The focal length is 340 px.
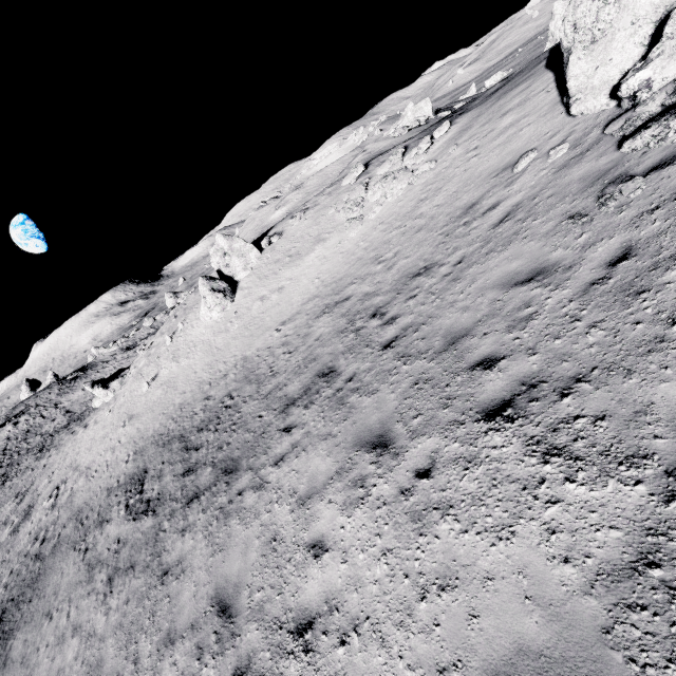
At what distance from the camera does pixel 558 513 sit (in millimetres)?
3445

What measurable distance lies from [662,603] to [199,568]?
8482mm

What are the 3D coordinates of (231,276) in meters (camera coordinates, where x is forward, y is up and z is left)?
(24.20, 4.42, 7.60)

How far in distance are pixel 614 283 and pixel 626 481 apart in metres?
2.83

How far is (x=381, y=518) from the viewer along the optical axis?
5.10m

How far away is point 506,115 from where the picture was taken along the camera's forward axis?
12.8 meters

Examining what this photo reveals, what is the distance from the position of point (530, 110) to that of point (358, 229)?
28.2ft

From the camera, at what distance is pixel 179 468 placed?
13133 millimetres

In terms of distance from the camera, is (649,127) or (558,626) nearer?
(558,626)

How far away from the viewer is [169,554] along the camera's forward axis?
30.5 ft

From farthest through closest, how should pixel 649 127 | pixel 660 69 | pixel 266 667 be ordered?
pixel 660 69, pixel 649 127, pixel 266 667

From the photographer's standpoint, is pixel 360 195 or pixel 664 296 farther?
pixel 360 195

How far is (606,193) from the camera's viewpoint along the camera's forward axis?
600 cm

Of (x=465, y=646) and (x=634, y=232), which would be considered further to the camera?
(x=634, y=232)

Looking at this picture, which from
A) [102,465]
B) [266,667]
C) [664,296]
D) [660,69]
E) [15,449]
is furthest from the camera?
[15,449]

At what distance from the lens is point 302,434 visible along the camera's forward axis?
28.9ft

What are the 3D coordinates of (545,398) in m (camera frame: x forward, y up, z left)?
(4.34, -0.78, -2.67)

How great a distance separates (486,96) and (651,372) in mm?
19464

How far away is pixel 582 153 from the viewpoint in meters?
7.72

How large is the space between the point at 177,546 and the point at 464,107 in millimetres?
23719

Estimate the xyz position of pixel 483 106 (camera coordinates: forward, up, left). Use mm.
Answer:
(15969, 10954, -6862)

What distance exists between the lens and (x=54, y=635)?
1012 cm

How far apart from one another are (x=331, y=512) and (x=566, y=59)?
42.5 ft
